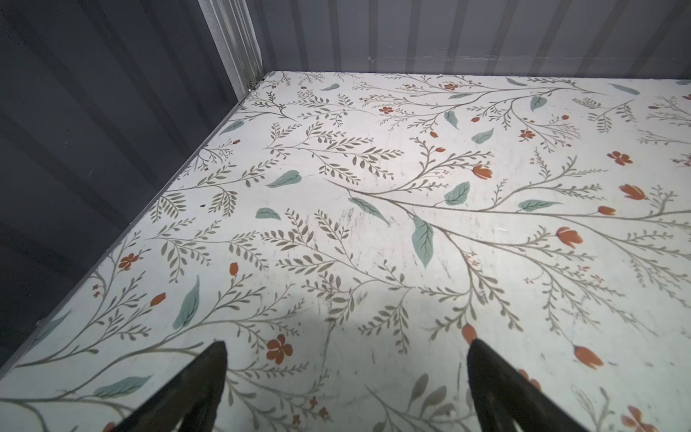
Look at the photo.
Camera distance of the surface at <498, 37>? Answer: 32.1 centimeters
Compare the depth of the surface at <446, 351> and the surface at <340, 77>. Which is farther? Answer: the surface at <340, 77>
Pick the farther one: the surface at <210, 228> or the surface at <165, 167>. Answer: the surface at <165, 167>
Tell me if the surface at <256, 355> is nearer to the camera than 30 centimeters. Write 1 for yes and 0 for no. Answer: 1
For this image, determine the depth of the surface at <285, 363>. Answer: 13.4 centimeters
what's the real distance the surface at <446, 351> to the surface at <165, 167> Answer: 35.6 centimeters
